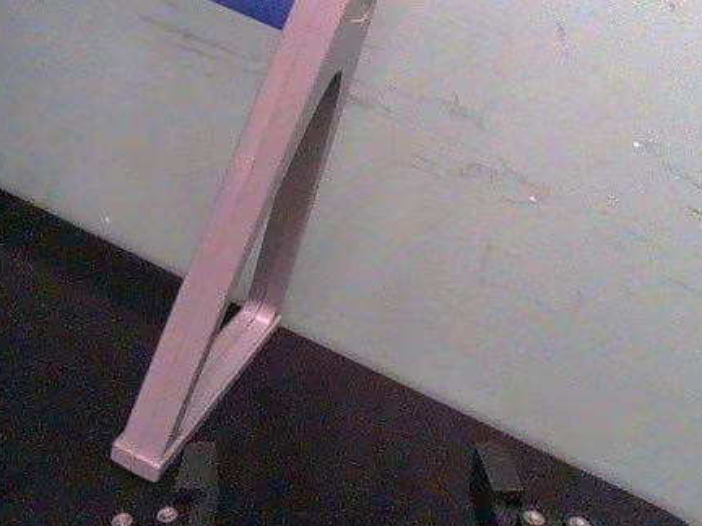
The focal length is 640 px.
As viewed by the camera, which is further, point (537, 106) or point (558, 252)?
point (558, 252)

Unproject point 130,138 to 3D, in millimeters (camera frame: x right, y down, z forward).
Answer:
(-152, -86, 434)

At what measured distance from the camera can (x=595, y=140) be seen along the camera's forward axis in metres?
0.368

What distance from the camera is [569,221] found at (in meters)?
0.387

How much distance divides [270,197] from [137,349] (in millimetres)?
155

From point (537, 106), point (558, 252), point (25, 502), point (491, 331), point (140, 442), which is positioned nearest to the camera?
point (25, 502)

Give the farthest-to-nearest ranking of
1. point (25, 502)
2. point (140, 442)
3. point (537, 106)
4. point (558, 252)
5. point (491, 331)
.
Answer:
point (491, 331) → point (558, 252) → point (537, 106) → point (140, 442) → point (25, 502)

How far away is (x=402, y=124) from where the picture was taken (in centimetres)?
38.8

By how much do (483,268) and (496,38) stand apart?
0.452 ft

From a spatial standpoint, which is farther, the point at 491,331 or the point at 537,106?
the point at 491,331

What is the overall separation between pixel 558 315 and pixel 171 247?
0.268 meters

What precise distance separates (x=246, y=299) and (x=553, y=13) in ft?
0.846

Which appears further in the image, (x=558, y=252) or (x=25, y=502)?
(x=558, y=252)

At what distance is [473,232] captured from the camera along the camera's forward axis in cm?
40.1

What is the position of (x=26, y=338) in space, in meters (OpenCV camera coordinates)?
(-0.177, 0.041, 0.339)

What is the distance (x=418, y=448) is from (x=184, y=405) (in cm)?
16.0

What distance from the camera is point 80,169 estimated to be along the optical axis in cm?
45.1

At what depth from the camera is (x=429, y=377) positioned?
442 mm

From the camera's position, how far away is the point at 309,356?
1.408 feet

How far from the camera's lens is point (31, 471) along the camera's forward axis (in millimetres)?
270

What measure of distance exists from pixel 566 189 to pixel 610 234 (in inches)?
1.49

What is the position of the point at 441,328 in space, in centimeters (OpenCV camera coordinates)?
(5.9, 4.4, 42.8)

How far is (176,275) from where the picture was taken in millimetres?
455
